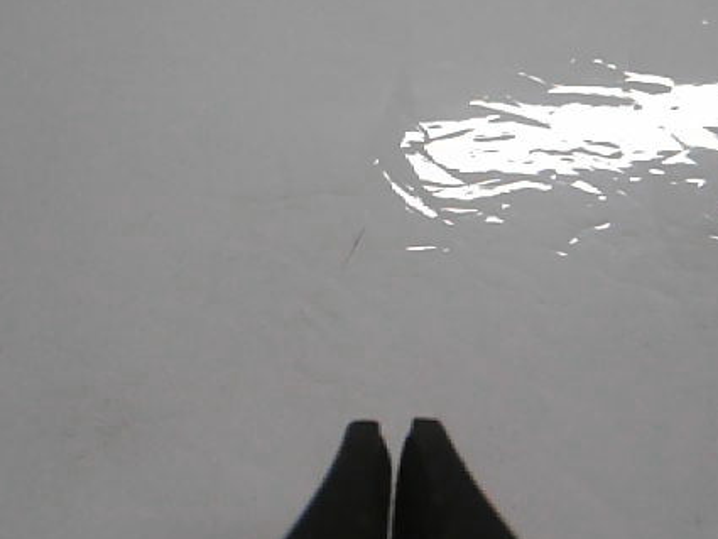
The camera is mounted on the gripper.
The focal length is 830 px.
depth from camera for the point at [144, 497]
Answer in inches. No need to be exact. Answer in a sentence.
From where the picture was taken, the point at [144, 497] is about 10 in away.
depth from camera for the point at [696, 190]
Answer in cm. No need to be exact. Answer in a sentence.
From the viewpoint of this photo, the point at [696, 190] is 30 cm away.
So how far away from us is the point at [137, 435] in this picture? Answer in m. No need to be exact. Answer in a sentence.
The estimated depth of the point at [137, 435] from the camera is 0.27 m.
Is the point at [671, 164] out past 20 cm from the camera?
Yes.
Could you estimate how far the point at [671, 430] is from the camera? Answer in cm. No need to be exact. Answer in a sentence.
In this image, the depth of the point at [671, 430] is roughly 27 cm.
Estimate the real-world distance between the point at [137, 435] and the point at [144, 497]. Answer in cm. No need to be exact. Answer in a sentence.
The 3D distance between the point at [137, 435] and the point at [144, 497] comes to 2 cm.
